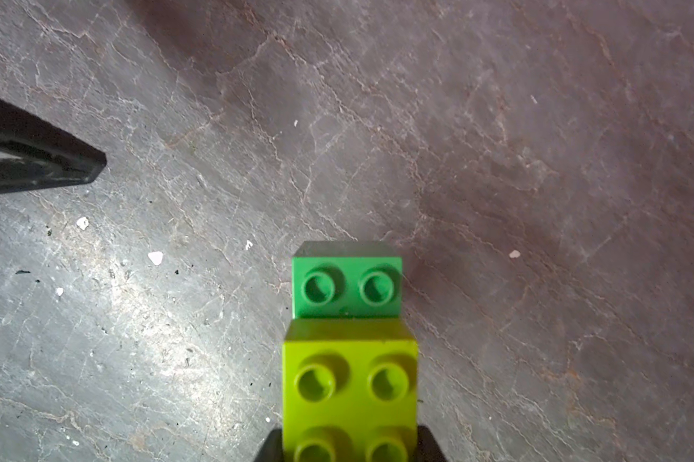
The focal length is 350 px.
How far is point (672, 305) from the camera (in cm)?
26.0
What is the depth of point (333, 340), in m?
0.08
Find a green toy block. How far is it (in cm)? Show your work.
Location: (349, 360)
Edge pixels: (283, 446), (415, 446)
Apparent size = 415 - 283 = 132 px
Real size ≈ 3.1 cm
Distance from the camera = focal length * real size / apparent size = 350 * 3.1 / 132 = 8.2 cm
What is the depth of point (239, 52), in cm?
22.3
